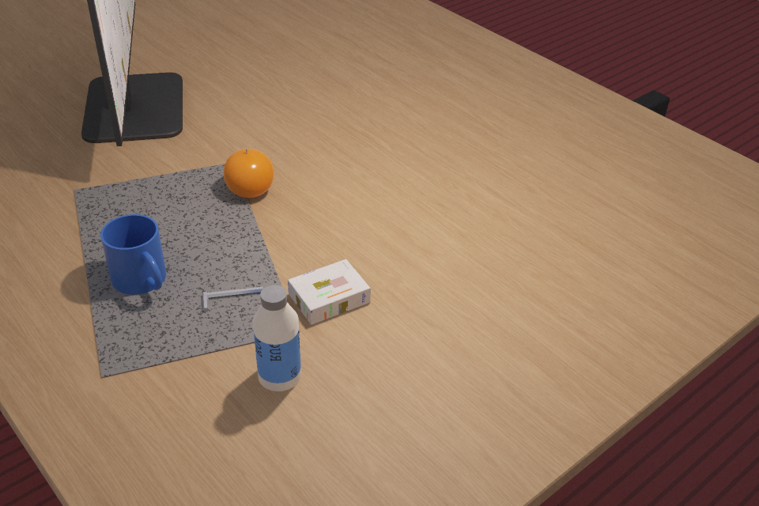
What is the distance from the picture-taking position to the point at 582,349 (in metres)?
1.137

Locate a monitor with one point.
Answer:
[145, 90]

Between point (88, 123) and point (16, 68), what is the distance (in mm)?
284

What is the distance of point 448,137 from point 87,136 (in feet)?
2.029

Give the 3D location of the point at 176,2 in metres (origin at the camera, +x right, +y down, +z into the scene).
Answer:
(-0.445, -0.550, 1.913)

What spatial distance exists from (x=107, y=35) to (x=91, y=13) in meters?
0.094

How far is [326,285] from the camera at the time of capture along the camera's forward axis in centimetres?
117.9

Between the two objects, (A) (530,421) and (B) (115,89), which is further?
(B) (115,89)

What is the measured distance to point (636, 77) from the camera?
3.281m

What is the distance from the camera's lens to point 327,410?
41.31 inches

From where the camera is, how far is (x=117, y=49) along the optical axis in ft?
4.507

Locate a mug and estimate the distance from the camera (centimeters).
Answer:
[134,262], 115.8 centimeters

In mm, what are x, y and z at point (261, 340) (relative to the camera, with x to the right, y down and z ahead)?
(-138, 102, 1020)

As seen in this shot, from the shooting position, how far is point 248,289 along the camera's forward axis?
1.196 meters

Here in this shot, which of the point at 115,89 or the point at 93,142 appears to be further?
the point at 93,142

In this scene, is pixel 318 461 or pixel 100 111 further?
pixel 100 111

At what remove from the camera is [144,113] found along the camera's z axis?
5.050 feet

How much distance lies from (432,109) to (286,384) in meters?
0.707

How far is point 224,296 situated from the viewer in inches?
47.03
